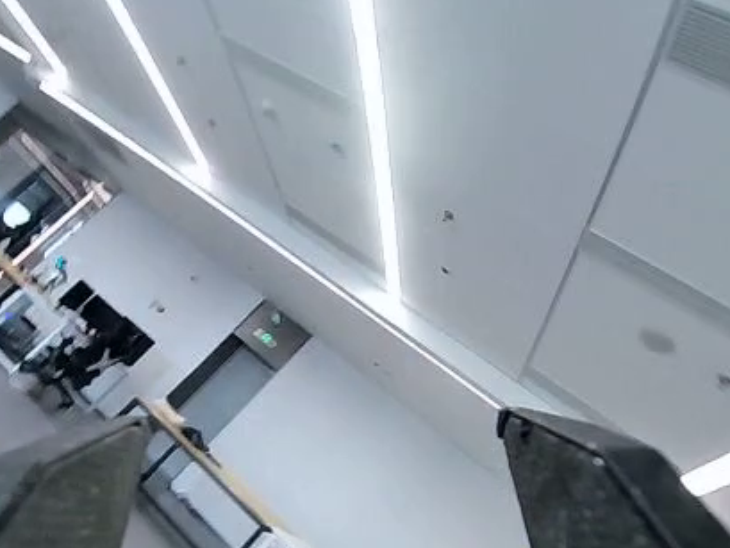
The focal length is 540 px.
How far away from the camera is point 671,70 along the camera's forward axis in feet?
5.366

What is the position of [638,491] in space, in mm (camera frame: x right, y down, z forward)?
(33, 26, 63)

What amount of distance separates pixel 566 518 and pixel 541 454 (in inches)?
0.44

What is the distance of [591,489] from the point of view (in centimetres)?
6.9

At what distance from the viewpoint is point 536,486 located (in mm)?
86

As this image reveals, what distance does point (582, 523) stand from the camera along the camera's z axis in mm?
70

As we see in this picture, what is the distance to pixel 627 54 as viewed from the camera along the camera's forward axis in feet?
5.568

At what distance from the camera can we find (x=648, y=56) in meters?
1.663

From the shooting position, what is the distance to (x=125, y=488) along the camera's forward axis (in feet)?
0.275

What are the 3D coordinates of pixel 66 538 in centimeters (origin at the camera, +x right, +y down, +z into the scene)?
(-4.0, 3.5, 6.6)

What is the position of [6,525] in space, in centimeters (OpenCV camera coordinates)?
(-4.0, 2.8, 5.6)

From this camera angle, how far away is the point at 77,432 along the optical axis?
0.253 ft

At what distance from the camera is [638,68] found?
67.10 inches
